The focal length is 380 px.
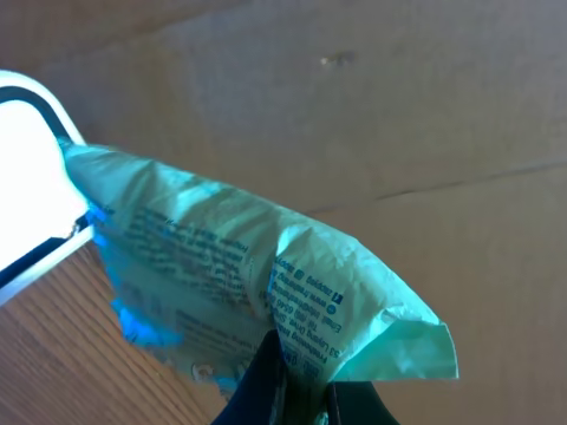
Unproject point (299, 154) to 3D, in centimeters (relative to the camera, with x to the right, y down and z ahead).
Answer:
(1.1, -3.9, 25.5)

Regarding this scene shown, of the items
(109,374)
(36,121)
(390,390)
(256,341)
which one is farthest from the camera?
(390,390)

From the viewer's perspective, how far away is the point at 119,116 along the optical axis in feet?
0.861

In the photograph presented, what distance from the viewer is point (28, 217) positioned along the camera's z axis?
18.0 centimetres

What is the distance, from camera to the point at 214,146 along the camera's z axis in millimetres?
263

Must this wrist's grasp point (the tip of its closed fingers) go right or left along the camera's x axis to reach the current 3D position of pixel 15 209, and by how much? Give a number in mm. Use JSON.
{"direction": "left", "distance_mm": 124}

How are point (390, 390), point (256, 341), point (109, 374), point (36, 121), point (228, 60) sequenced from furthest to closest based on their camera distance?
point (390, 390)
point (109, 374)
point (228, 60)
point (36, 121)
point (256, 341)

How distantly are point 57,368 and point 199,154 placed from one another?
169mm

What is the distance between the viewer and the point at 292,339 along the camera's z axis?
0.080 m

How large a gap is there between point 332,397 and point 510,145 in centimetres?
22.6

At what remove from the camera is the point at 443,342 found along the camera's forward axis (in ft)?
0.254

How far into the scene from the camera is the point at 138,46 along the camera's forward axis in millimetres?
239

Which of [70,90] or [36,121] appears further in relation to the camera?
[70,90]

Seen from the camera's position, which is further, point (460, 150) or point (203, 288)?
point (460, 150)

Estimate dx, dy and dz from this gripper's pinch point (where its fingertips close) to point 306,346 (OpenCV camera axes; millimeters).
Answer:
(-3, -7, -17)

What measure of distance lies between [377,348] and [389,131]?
0.612 feet

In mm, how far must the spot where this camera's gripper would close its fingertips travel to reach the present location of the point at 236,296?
23

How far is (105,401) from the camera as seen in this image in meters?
0.292

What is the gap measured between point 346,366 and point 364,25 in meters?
0.198

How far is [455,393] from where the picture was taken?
0.347m

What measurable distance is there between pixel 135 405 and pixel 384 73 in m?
0.312

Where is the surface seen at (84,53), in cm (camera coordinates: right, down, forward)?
(-12.3, -9.9, 24.6)

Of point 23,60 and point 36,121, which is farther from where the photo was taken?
point 23,60

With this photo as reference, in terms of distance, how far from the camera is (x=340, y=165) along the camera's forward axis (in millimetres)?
255

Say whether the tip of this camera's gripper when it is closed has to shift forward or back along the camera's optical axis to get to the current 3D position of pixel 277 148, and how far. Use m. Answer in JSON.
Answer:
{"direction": "forward", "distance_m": 0.162}

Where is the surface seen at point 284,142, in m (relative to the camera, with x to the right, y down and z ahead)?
(0.001, -0.046, 0.253)

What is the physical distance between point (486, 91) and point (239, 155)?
0.160m
